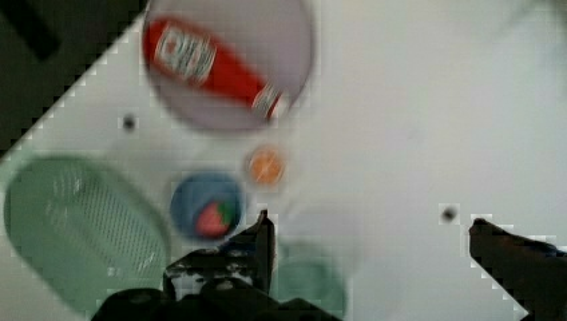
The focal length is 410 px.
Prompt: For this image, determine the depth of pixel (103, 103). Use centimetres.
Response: About 48.6 centimetres from the camera.

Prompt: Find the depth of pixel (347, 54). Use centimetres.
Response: Around 47.1 centimetres.

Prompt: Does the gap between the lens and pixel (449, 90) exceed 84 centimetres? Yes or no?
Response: no

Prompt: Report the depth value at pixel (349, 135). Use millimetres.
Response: Somewhere near 475 millimetres.

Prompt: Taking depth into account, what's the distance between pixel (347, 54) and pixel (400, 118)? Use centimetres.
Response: About 9.5 centimetres, straight-line.

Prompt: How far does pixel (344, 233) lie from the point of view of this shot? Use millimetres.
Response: It's 480 millimetres away.

